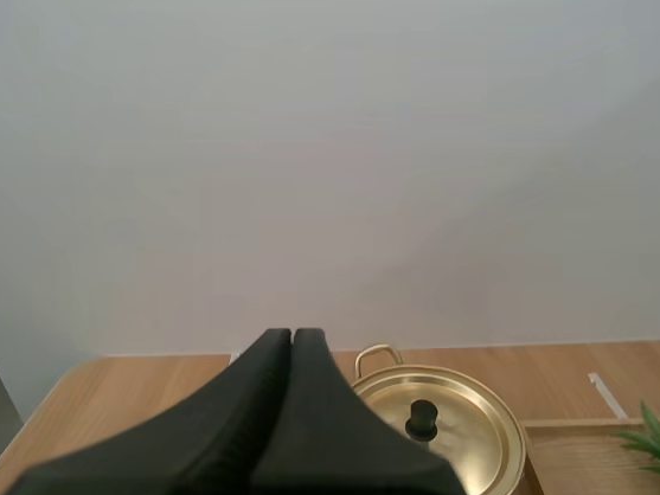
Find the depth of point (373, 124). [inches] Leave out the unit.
18.7
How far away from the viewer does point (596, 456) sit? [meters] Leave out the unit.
0.443
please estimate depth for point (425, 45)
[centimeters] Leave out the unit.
43.6
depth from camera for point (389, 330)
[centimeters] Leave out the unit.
60.3
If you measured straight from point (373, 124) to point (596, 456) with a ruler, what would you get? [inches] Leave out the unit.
15.6
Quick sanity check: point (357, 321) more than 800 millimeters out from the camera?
nope
